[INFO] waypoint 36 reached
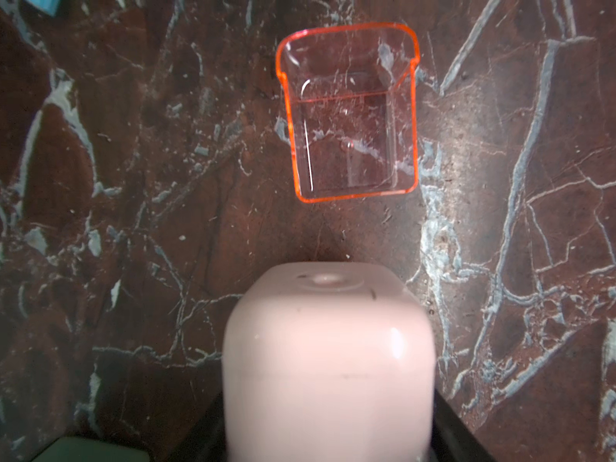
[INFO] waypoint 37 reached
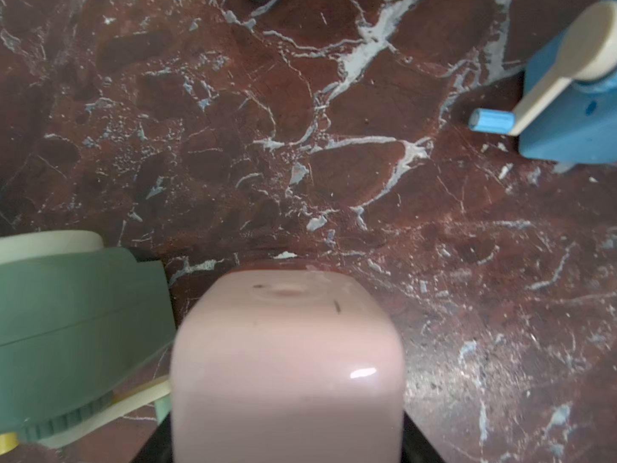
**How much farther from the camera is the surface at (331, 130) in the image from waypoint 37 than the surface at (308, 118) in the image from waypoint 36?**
5.0 cm.

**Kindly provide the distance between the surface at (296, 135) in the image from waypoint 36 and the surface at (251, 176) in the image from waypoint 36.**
About 3.0 cm.

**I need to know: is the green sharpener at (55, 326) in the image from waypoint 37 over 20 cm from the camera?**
Nope.

